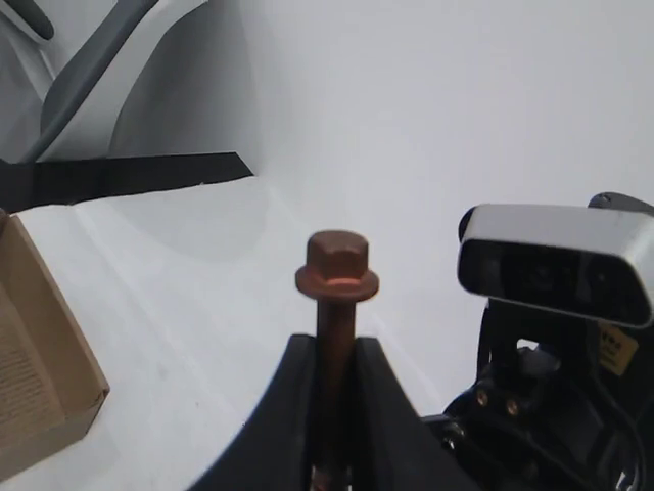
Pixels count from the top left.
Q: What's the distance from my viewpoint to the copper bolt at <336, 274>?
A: Approximately 10.4 cm
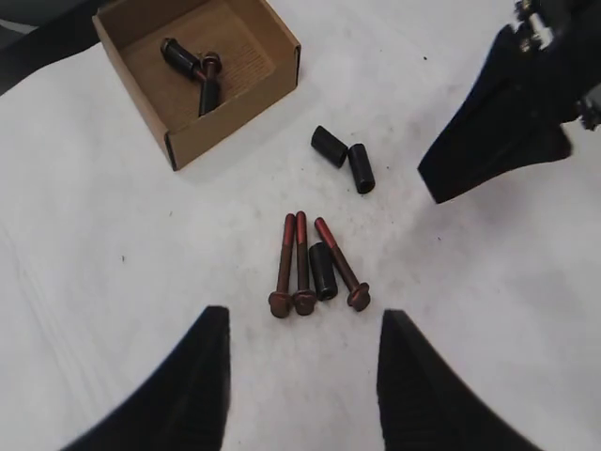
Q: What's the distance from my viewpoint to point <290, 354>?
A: Approximately 32.2 cm
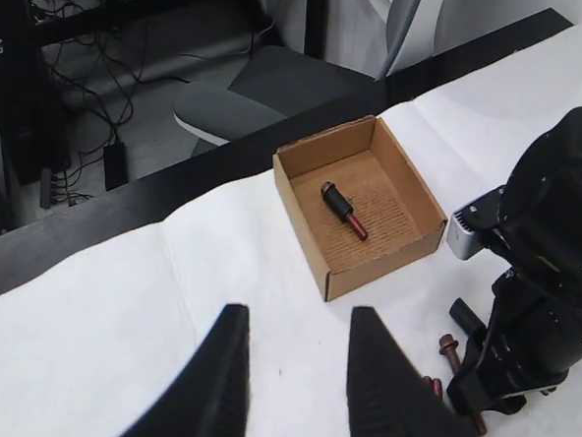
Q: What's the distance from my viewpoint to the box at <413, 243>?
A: Approximately 48.6 cm
